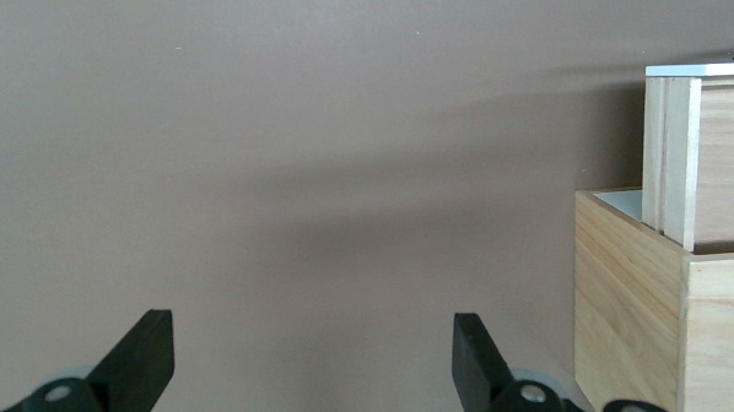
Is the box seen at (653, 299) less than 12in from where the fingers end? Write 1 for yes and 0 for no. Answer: 0
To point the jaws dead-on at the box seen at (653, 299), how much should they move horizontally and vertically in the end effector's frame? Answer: right 11.1in, down 3.9in
